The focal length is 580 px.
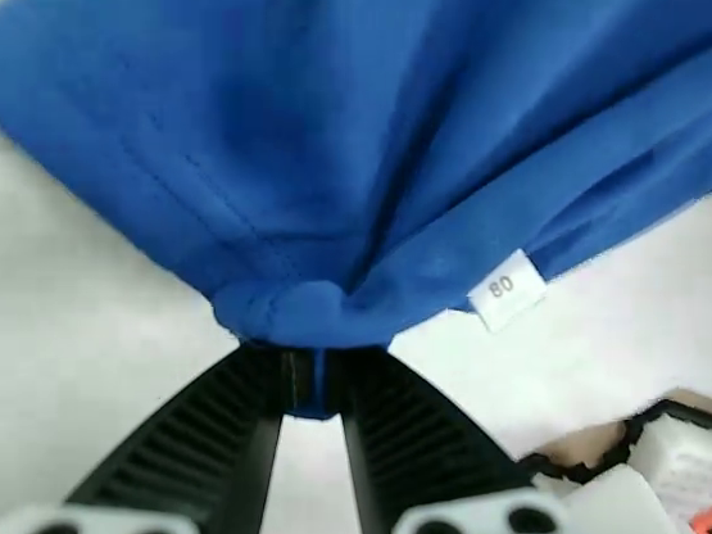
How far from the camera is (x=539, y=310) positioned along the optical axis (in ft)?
0.632

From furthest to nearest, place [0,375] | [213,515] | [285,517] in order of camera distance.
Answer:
[285,517], [0,375], [213,515]

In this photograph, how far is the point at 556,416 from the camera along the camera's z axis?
0.753ft

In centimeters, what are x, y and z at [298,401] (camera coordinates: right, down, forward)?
(-1.2, 2.8, 12.3)

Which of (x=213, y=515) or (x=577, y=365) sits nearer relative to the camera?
(x=213, y=515)

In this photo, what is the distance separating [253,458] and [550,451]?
18.3cm

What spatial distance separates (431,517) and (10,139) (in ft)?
0.358

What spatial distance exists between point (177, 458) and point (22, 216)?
82mm

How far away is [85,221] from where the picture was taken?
14.0cm

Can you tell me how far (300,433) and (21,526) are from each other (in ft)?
0.447

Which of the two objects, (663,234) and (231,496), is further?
(663,234)

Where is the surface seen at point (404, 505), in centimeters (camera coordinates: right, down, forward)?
(0.7, 3.3, 8.3)

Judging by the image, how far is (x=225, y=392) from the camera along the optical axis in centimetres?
10.5

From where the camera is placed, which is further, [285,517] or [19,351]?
[285,517]

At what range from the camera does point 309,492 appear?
0.737 ft

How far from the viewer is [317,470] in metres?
0.218

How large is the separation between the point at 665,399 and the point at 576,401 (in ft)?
0.133

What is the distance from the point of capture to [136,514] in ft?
0.248

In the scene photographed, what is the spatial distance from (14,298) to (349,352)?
0.296 ft

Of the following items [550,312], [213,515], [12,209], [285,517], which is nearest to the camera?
[213,515]

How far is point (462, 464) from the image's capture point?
89mm

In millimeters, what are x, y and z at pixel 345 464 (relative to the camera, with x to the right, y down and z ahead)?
(-4, 74, 219)

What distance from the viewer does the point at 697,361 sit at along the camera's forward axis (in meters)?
0.227
